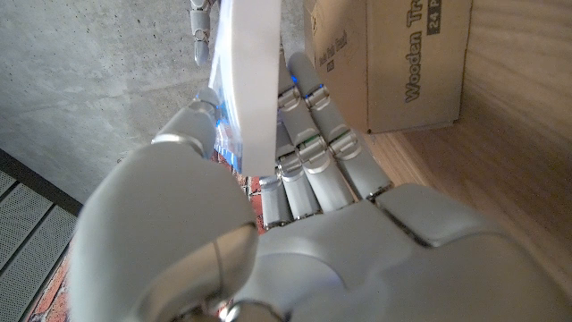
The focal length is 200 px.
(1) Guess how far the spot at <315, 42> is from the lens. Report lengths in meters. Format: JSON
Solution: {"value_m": 0.294}
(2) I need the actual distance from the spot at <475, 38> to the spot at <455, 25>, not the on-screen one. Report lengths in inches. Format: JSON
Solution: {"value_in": 0.6}
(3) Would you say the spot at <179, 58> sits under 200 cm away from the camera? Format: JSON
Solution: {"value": true}
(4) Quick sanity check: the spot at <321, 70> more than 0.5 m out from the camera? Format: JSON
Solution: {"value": false}
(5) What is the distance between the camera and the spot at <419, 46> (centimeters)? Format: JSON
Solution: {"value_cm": 13.2}
